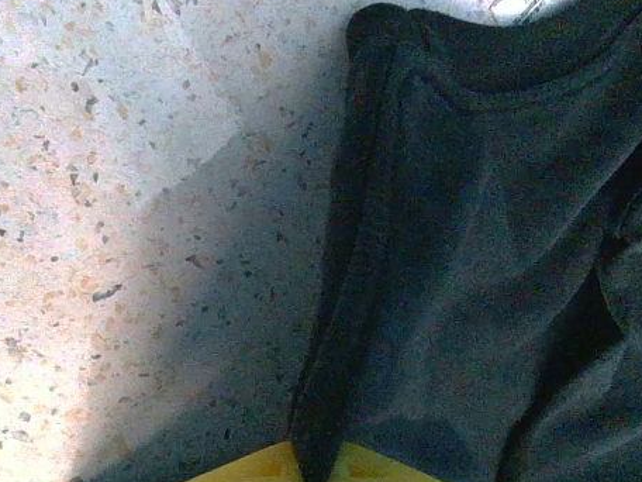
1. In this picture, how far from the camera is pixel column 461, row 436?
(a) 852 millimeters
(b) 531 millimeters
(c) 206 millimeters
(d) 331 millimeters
c
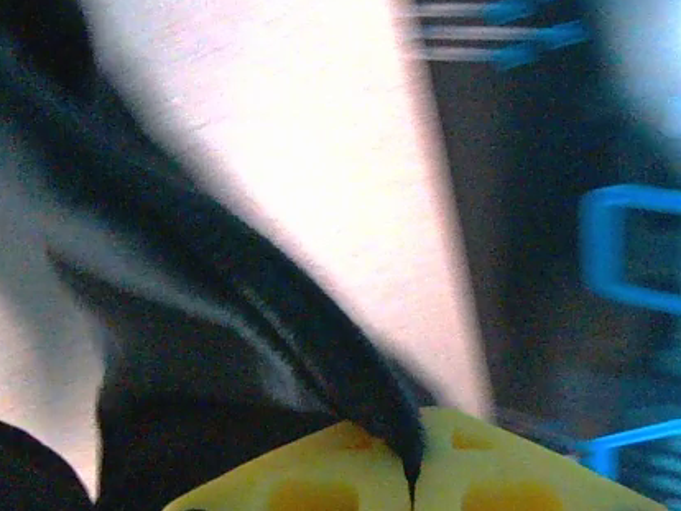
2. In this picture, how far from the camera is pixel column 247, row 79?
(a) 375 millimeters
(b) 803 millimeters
a
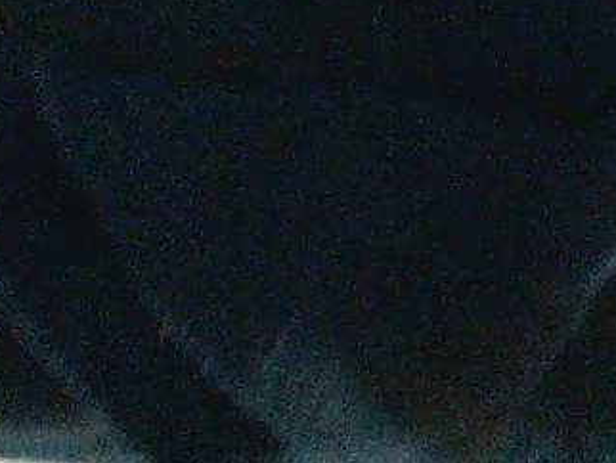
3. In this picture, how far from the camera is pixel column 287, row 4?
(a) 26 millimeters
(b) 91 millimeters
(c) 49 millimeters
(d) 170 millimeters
b
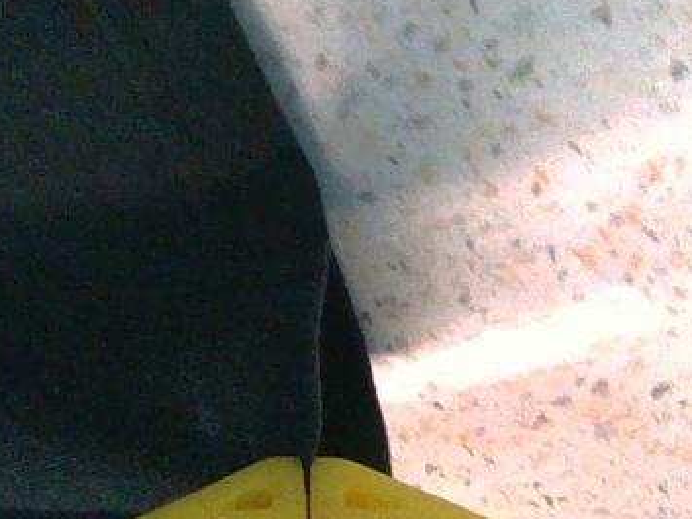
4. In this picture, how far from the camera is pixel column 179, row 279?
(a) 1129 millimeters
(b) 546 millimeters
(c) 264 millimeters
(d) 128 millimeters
d
